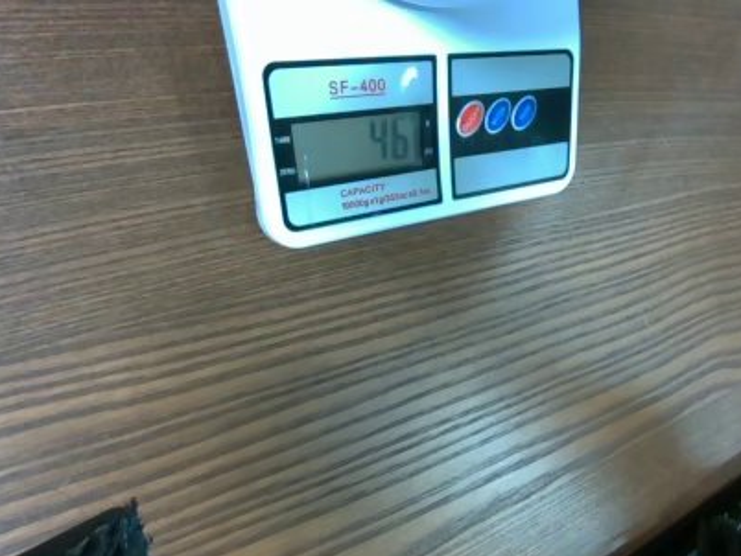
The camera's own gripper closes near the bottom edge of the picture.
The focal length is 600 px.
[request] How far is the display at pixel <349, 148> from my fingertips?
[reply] 0.156 metres
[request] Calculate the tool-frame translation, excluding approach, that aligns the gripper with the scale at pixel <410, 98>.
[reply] 0.010 metres to the left / 0.053 metres up
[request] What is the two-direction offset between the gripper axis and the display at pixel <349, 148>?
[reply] 0.032 metres to the left / 0.038 metres up
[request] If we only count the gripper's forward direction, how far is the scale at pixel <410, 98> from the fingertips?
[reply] 0.165 metres
